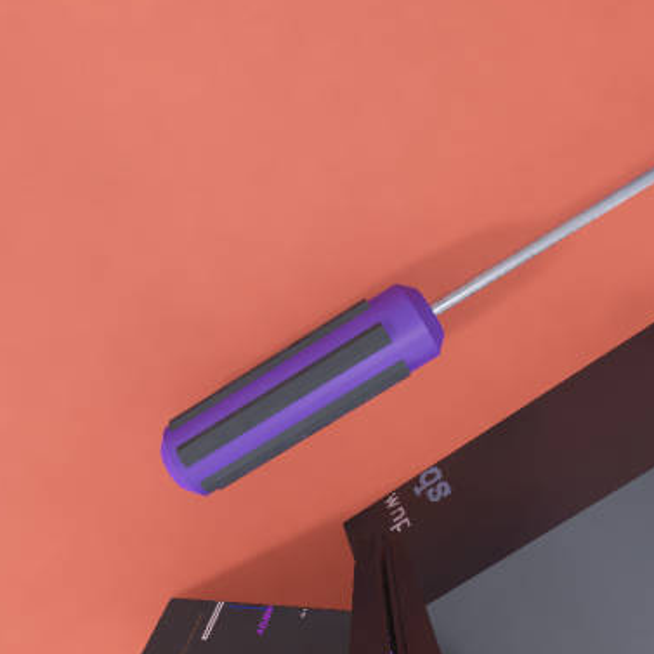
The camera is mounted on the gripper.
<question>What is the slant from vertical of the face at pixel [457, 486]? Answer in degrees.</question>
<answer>0°</answer>
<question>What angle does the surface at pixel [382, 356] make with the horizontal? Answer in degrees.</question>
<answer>7°</answer>
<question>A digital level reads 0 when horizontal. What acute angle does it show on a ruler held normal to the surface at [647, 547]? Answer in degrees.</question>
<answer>90°</answer>
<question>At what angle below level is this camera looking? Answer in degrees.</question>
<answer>64°</answer>
